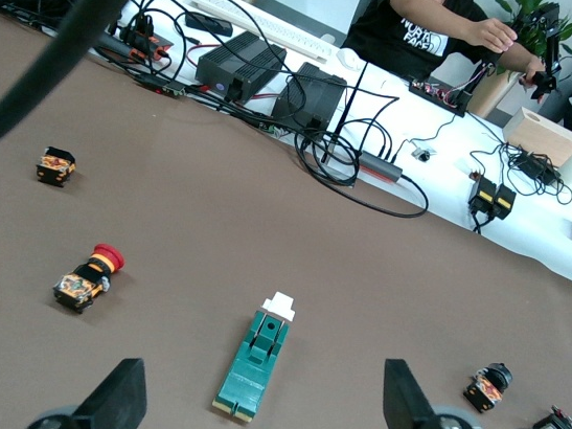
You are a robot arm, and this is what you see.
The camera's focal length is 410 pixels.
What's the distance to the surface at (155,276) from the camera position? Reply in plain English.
Estimated at 19.9 inches.
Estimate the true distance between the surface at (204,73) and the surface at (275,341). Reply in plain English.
Somewhere around 24.6 inches.
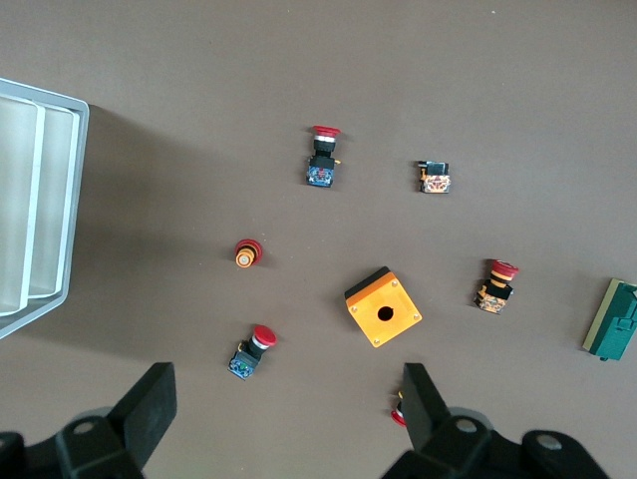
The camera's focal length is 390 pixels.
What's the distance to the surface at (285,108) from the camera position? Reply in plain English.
Estimated at 20.7 inches.
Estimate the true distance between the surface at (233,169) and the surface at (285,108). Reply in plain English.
Somewhere around 4.3 inches.
